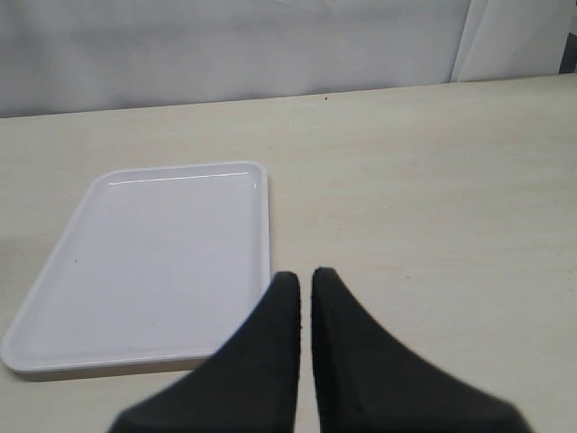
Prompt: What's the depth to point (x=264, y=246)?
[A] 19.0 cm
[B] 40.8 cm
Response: [B] 40.8 cm

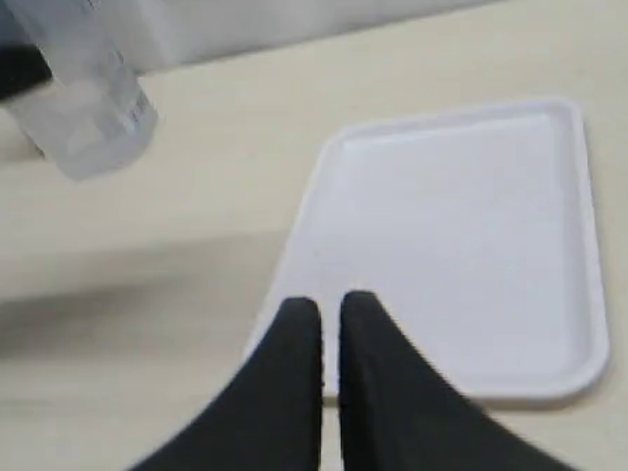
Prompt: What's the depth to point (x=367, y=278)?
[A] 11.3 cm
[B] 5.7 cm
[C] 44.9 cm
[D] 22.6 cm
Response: [C] 44.9 cm

